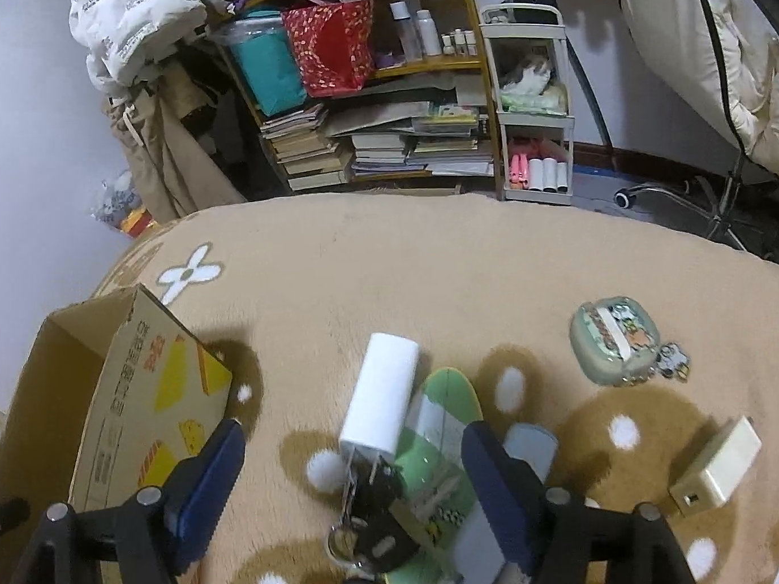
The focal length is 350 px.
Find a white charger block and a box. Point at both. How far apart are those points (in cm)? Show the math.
White charger block: pixel (381, 400), depth ≈ 17.0 cm
Box: pixel (120, 395), depth ≈ 15.2 cm
Offset in the image plane ≈ 13.6 cm
Depth offset = 17.0 − 15.2 = 1.8 cm
Straight-line distance = √(offset in the image plane² + depth offset²) = √(13.6² + 1.8²) = 13.7 cm
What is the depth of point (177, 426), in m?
0.194
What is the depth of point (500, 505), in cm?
7.5
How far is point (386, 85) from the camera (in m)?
0.757
